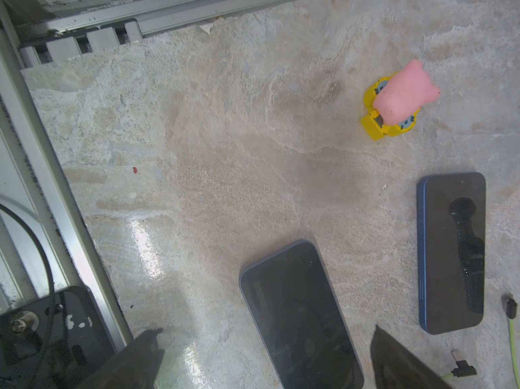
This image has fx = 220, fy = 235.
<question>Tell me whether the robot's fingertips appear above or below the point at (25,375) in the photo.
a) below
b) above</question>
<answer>b) above</answer>
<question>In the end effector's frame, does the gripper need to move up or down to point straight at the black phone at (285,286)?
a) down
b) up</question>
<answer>a) down</answer>
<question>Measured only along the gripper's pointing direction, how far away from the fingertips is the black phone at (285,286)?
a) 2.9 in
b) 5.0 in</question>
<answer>a) 2.9 in</answer>
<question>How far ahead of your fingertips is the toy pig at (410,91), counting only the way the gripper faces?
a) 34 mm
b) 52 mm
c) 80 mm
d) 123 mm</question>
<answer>d) 123 mm</answer>
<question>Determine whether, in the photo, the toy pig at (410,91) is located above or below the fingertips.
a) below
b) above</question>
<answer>b) above</answer>
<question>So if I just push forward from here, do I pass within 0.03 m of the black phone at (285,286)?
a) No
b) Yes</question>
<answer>a) No</answer>
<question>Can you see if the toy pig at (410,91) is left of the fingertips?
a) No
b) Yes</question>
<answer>a) No</answer>
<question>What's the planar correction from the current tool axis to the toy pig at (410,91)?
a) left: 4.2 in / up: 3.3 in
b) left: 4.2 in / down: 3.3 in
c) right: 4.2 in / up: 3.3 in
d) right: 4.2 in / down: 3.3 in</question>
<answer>c) right: 4.2 in / up: 3.3 in</answer>
